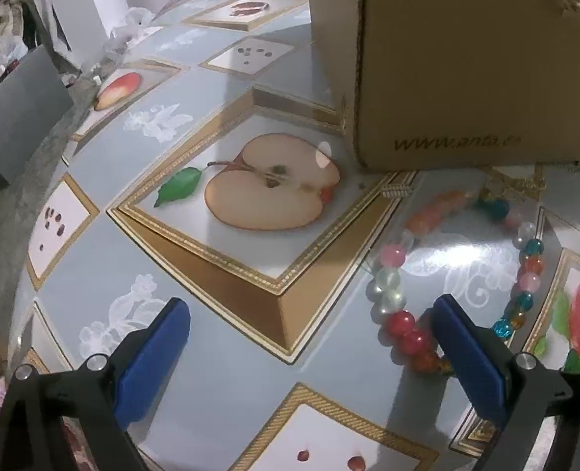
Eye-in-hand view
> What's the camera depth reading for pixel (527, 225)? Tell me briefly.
4.8 inches from the camera.
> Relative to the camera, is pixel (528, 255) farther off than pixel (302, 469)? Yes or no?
Yes.
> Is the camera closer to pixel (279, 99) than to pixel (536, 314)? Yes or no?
No.
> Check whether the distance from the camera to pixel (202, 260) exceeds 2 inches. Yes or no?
Yes.
